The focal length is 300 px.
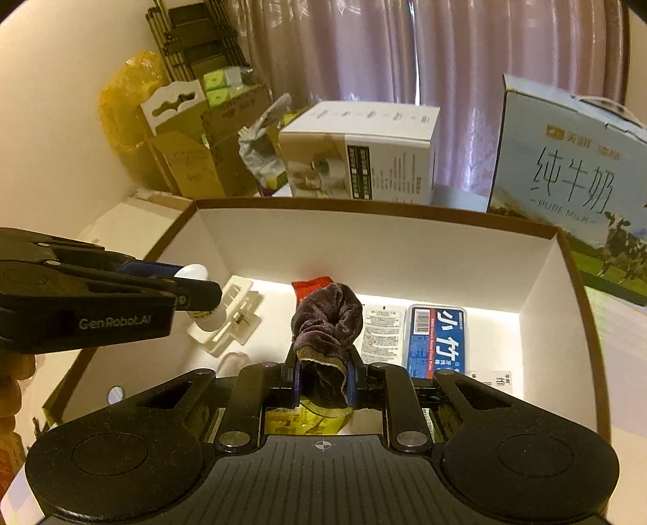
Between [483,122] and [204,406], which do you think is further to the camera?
[483,122]

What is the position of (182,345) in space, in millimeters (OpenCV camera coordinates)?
(-146, 68, 289)

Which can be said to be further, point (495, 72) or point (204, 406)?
point (495, 72)

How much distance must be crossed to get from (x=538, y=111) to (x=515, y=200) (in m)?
0.104

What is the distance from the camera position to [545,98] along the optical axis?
0.584ft

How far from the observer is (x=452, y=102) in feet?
3.520

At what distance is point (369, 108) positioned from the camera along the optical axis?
359 mm

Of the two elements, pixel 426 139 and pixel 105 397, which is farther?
pixel 426 139

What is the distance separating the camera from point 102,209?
122.3 centimetres

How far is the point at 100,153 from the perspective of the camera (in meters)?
1.078

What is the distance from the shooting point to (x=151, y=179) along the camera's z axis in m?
1.259

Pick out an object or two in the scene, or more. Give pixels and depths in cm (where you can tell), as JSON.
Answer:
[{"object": "leaflet", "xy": [380, 330], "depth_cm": 28.9}, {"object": "yellow packet", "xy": [307, 418]}, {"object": "dark purple velvet scrunchie", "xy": [326, 318]}, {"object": "blue toothpick case", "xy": [435, 339], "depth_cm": 24.1}, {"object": "white plastic holder", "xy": [230, 318]}]

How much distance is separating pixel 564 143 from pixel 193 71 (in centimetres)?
165.2

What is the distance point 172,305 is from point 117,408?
6.7 centimetres

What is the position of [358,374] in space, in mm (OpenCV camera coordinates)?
(11, 30, 94)

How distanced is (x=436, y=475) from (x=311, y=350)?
6.5cm

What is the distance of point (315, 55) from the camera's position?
1.129 metres

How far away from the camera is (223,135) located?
900mm
